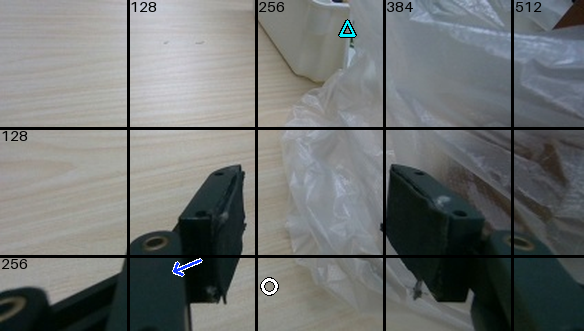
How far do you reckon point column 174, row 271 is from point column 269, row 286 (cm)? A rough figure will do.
11
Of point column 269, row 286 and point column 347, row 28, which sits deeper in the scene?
point column 347, row 28
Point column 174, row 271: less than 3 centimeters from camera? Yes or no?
No.
